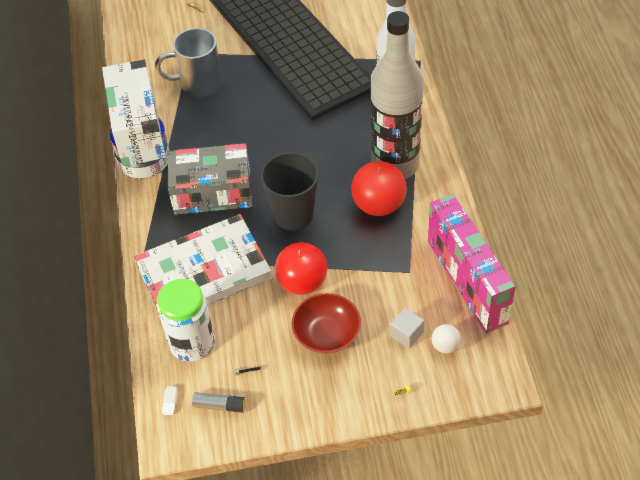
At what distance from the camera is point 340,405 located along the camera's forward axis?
4.798 feet

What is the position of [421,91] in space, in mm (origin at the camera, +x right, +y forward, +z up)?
(146, 1558, 214)

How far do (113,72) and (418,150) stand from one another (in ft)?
1.576

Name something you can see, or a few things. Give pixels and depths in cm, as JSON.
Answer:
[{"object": "plug", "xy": [170, 400], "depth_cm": 146.7}, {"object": "bowl", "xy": [326, 323], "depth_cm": 153.5}]

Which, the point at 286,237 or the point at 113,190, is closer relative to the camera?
the point at 286,237

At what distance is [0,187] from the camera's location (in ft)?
5.962

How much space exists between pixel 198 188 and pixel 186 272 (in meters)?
0.133

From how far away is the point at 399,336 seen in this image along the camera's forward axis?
1503 mm

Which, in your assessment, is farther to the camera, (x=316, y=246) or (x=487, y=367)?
(x=316, y=246)

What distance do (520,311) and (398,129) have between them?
38.26 inches

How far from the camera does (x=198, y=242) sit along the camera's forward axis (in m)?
1.608

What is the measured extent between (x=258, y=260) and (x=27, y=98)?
0.867 metres

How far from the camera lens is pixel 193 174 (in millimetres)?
1629

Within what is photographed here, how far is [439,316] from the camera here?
1.538m

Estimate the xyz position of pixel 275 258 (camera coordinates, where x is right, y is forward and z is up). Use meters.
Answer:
(-0.066, 1.609, -0.028)

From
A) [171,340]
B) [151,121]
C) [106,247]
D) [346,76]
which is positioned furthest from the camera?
[106,247]

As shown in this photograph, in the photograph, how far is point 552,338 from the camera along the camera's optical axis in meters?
2.397

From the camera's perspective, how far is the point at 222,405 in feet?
4.760
